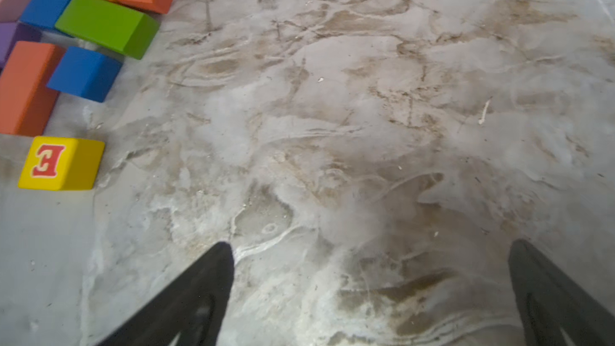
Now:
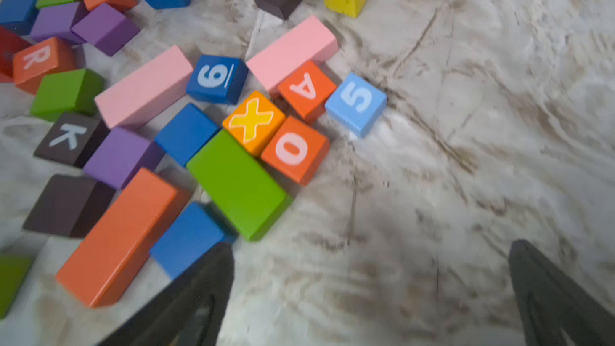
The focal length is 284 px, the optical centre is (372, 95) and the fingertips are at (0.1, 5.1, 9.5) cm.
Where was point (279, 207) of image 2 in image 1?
[141, 23]
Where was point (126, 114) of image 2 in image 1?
out of view
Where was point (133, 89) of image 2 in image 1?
out of view
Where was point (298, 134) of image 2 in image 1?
out of view
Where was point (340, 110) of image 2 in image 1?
out of view
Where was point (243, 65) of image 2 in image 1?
out of view
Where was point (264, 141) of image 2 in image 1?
out of view
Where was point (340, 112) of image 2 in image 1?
out of view
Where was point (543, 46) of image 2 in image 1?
out of view
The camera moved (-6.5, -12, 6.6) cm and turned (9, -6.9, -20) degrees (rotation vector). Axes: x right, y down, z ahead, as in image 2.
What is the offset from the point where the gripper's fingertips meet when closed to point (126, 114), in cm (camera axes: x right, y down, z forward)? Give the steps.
Same point in image 1: out of view, so can't triangulate
Depth: about 18.3 cm
Right of the camera = (x - centre x) * depth / focal length = (126 - 372) * 18.3 / 284 = -15.9 cm
Down from the camera = (y - centre y) * depth / focal length = (114 - 95) * 18.3 / 284 = 1.2 cm
Offset = (right, down, depth) - fingertips = (-15.9, 1.2, 18.3) - (0.1, 5.1, 9.5) = (-16.0, -3.9, 8.8) cm
Between the fingers? no
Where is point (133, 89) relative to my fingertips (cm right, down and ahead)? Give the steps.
Same point in image 1: out of view, so can't triangulate
Depth: about 19.1 cm
Right of the camera = (x - centre x) * depth / focal length = (133 - 372) * 19.1 / 284 = -16.1 cm
Down from the camera = (y - centre y) * depth / focal length = (89 - 95) * 19.1 / 284 = -0.4 cm
Offset = (right, down, depth) - fingertips = (-16.1, -0.4, 19.1) - (0.1, 5.1, 9.5) = (-16.2, -5.5, 9.6) cm
Between the fingers? no
